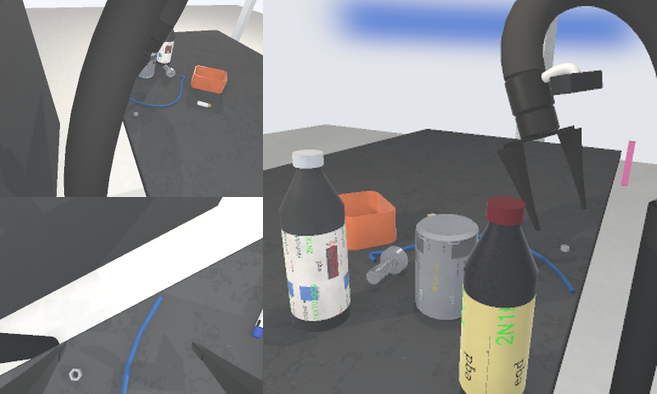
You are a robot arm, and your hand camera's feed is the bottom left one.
Checking: how far is point (247, 279) from the nut @ (72, 374)?
about 237 mm
point (133, 255) vs the nut @ (72, 374), which is further away
point (133, 255)
Seen from the camera, which is farther off, point (40, 257) or point (185, 385)?
point (40, 257)
How far does point (228, 244) lie from the point of view of this shot?
about 1035 mm
Measure the straight-line distance from point (133, 255) to point (40, 257).
about 458 mm
Need depth of point (131, 260) from the camera.
about 1033 mm
Report the point-to-point distance between point (131, 260) and point (228, 244).
about 455 mm
